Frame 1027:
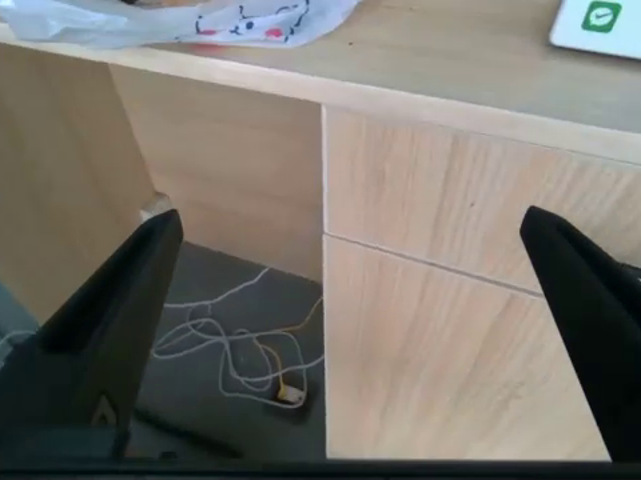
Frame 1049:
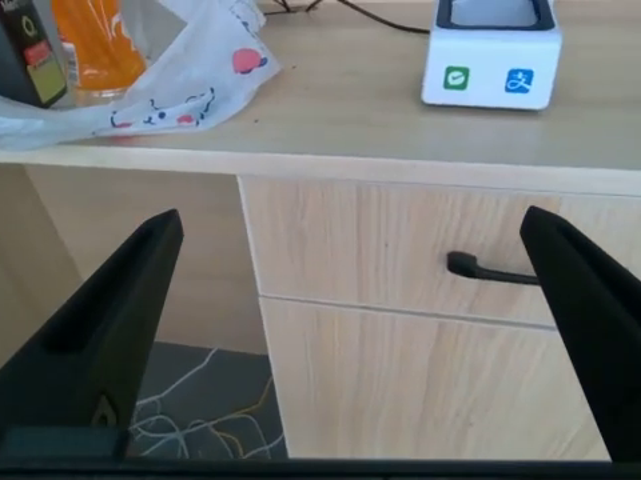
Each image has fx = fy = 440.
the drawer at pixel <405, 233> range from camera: 33.3 cm.
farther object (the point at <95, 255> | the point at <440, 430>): The point at <95, 255>.
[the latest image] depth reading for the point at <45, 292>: 115.1 cm.
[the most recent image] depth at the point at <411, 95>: 37.4 cm.
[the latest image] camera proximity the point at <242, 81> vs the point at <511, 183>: The point at <511, 183>.
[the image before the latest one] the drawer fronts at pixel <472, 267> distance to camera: 35.7 cm.
